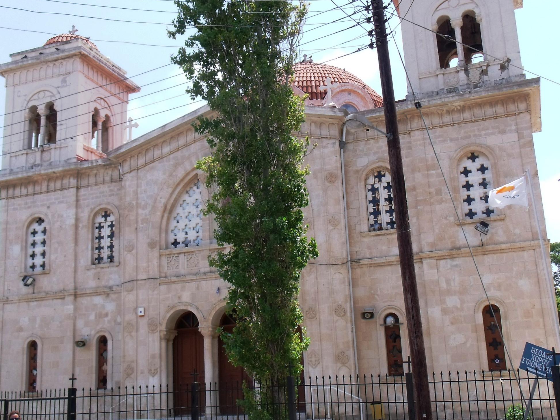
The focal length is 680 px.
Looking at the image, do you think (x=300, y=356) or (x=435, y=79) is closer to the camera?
(x=300, y=356)

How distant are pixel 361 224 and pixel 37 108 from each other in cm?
1333

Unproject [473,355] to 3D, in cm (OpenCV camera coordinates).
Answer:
(503, 378, 1793)

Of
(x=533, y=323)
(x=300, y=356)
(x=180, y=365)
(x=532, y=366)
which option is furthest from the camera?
(x=180, y=365)

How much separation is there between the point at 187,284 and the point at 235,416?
4190mm

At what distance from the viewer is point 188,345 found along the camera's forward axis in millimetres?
21432

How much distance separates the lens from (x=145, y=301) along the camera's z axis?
21.2 m

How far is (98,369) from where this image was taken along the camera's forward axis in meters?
22.3

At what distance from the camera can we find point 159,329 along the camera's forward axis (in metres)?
20.8

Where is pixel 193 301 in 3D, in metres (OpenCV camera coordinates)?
(-2.63, 2.76, 20.67)

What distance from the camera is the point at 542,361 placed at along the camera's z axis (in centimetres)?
1121

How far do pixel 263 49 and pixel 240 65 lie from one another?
0.59 m

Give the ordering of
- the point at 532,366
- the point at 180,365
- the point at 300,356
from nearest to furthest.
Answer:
the point at 532,366 → the point at 300,356 → the point at 180,365

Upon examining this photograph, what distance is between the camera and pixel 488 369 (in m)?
17.7

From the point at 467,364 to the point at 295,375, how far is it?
23.2ft

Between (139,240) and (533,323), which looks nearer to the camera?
(533,323)

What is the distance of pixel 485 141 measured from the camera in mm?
19152

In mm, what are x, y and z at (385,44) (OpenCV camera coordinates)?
(1948, -3062, 12587)

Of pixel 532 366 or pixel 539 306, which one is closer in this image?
pixel 532 366

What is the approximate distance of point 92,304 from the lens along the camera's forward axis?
22645mm

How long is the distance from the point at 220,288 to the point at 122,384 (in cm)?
432

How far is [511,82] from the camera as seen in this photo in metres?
18.9

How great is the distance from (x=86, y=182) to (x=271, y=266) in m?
13.3
